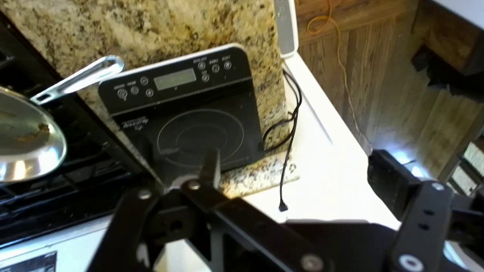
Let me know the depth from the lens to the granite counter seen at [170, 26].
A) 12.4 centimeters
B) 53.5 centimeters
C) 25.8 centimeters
B
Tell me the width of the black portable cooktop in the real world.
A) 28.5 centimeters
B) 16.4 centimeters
A
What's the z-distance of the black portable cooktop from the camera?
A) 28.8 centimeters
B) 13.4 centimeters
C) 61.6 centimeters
C
